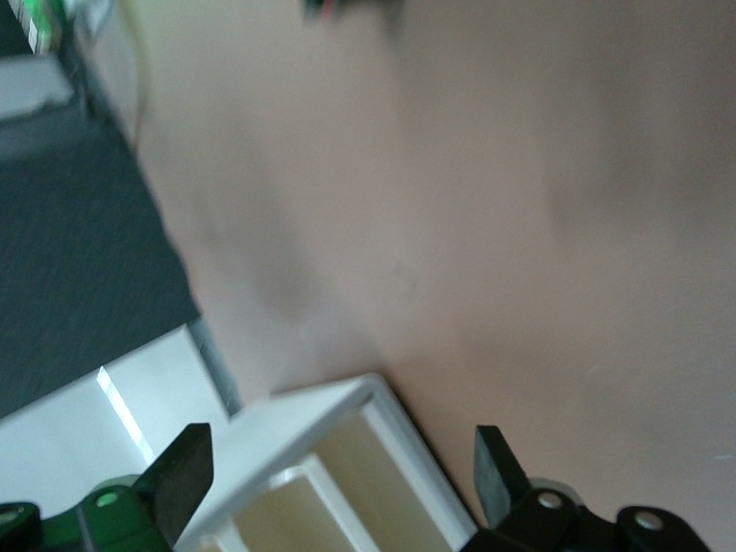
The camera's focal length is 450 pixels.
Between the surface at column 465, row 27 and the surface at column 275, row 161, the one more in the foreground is the surface at column 465, row 27.
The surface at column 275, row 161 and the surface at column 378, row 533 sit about 0.297 metres from each other.
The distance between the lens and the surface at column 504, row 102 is 0.192 metres.
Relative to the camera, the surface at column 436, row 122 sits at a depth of 0.223 metres.
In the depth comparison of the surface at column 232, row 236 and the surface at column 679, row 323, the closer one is the surface at column 679, row 323.
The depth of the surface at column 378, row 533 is 0.334 metres.
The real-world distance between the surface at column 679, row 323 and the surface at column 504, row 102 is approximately 0.117 metres.
